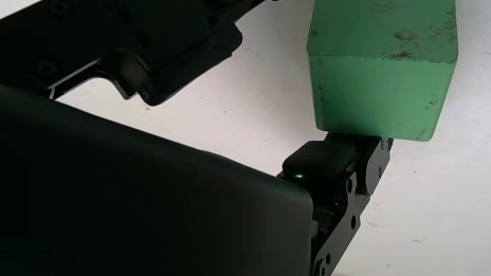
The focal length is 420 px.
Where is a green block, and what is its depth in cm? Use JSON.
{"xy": [384, 38], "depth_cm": 12.9}
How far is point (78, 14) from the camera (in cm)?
7.4
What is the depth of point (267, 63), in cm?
22.7
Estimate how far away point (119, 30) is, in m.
0.078
